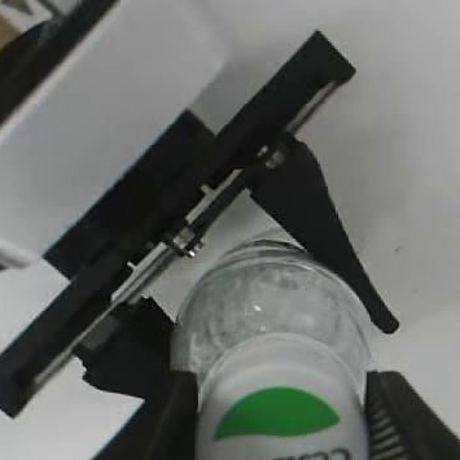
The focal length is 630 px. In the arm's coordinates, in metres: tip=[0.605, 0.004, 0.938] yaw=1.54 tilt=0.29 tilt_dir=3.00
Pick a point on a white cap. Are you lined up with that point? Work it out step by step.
White cap: at (280, 447)
Spot straight below the gripper: (283, 420)
Gap right in the image ≈ -0.001 m
Gap up in the image ≈ 0.001 m
Image right, in the arm's axes = (cos(yaw), sin(yaw)) = (cos(1.54), sin(1.54)) = (0.031, 1.000)
Image up, in the arm's axes = (-sin(yaw), cos(yaw)) = (-1.000, 0.031)
Move = gap right × image right + gap up × image up = -0.001 × (0.031, 1.000) + 0.001 × (-1.000, 0.031) = (-0.001, -0.001) m
Target = tip + move = (0.605, 0.004) + (-0.001, -0.001) = (0.604, 0.003) m
Distance to move = √((-0.001)² + (-0.001)²) = 0.001 m
Lined up (within 0.02 m)? 0.001 < 0.02, so yes
